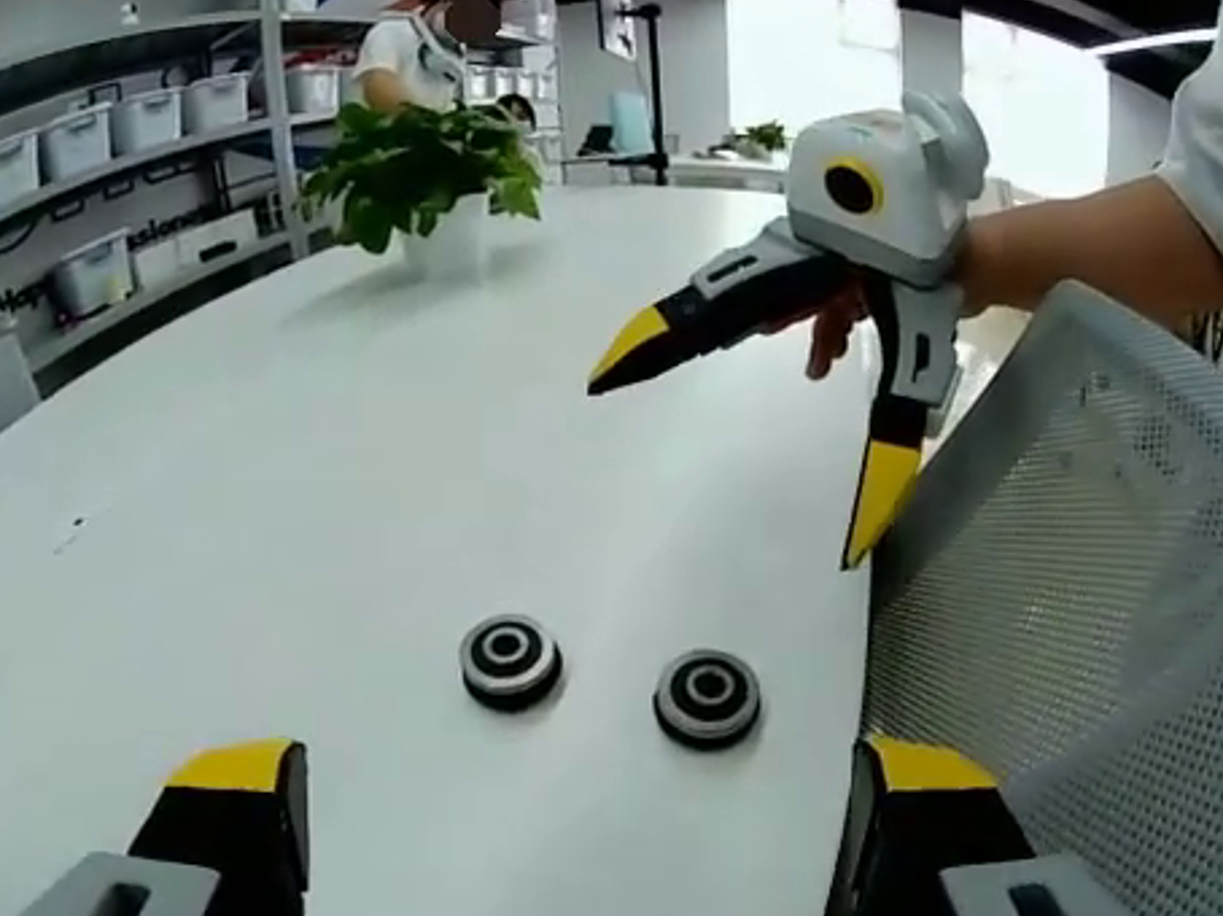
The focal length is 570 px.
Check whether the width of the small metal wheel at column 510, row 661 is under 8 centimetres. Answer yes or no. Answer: yes
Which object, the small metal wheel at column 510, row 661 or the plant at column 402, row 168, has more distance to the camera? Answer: plant
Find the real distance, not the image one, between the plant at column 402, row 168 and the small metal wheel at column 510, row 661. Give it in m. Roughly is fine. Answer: 0.73
